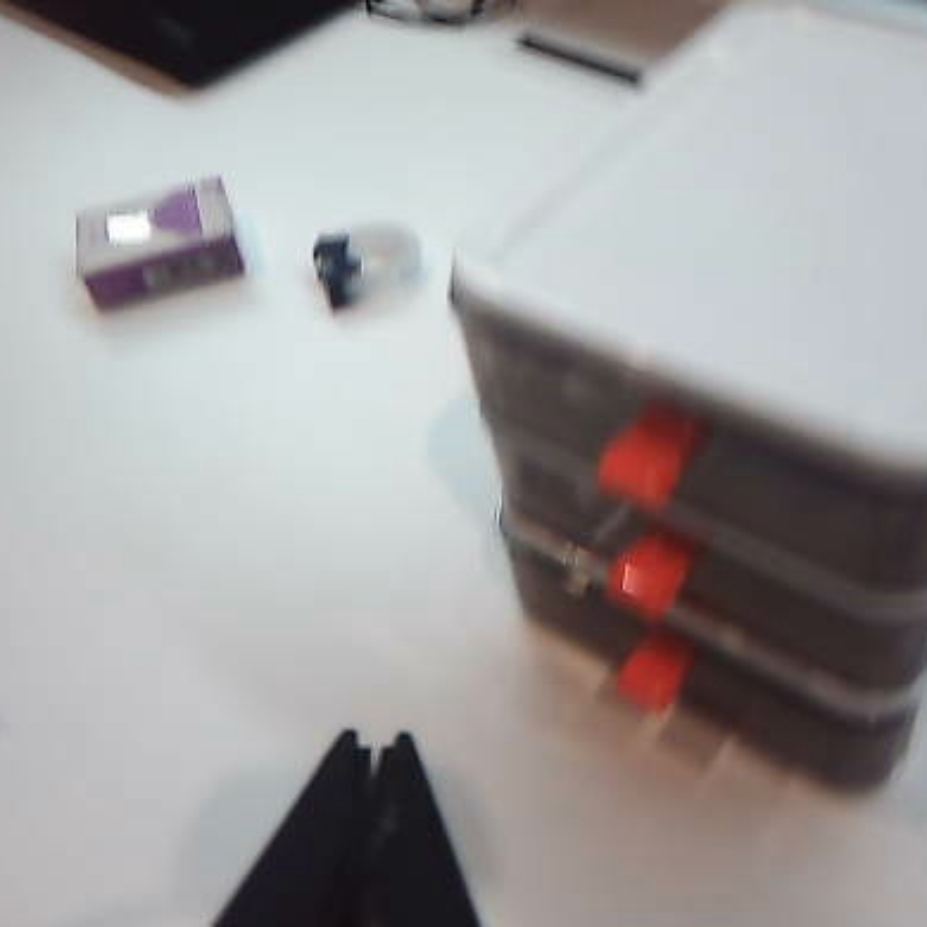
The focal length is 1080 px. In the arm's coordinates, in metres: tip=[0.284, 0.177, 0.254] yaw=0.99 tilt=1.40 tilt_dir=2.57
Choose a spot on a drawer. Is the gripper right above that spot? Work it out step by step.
Drawer: at (823, 246)
Where the gripper would land: below the picture
Gap right in the picture ≈ 0.080 m
Gap up in the picture ≈ 0.161 m
Picture right, in the arm's axes = (cos(yaw), sin(yaw)) = (cos(0.99), sin(0.99)) = (0.549, 0.836)
Picture up, in the arm's axes = (-sin(yaw), cos(yaw)) = (-0.836, 0.549)
Move = gap right × picture right + gap up × picture up = 0.080 × (0.549, 0.836) + 0.161 × (-0.836, 0.549) = (-0.091, 0.155) m
New position = tip + move = (0.284, 0.177) + (-0.091, 0.155) = (0.193, 0.332) m
Distance to move = √((-0.091)² + 0.155²) = 0.180 m
Lined up (within 0.02 m)? 0.180 ≥ 0.02, so no
